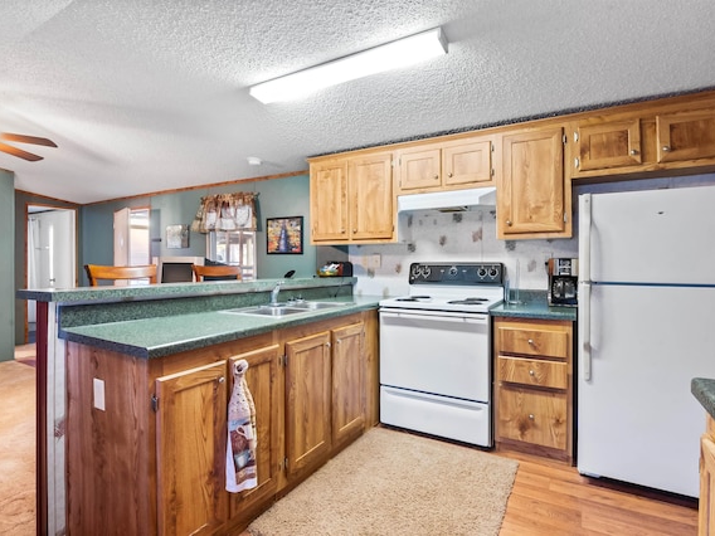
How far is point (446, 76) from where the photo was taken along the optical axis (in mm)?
2164

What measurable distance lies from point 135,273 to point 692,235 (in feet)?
10.1

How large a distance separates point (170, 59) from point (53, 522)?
2177 millimetres

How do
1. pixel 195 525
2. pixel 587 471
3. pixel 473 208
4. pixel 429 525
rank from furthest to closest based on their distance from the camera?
1. pixel 473 208
2. pixel 587 471
3. pixel 429 525
4. pixel 195 525

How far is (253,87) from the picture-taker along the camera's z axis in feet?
7.60

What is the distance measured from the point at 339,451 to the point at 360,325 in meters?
0.81

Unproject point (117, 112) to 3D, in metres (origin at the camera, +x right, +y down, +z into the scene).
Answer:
(-1.70, -1.10, 2.82)

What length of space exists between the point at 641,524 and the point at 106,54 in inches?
136

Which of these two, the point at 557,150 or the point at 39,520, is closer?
the point at 39,520

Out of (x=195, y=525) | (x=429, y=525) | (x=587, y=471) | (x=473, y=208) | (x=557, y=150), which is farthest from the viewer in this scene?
(x=473, y=208)

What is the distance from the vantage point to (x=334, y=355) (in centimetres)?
243

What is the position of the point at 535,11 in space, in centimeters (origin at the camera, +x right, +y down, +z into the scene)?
(73, -105, 163)

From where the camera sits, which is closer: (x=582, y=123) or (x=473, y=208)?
(x=582, y=123)

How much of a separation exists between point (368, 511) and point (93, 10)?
256 centimetres

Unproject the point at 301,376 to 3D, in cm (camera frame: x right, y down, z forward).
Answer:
(-30, 58, 213)

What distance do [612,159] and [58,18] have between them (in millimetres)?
3003

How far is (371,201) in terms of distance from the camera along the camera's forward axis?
3297 millimetres

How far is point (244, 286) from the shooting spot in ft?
8.46

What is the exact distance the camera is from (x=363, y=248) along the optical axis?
3.76 m

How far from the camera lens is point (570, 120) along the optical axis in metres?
2.59

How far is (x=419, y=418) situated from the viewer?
9.04 ft

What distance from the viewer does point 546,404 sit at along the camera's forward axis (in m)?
2.42
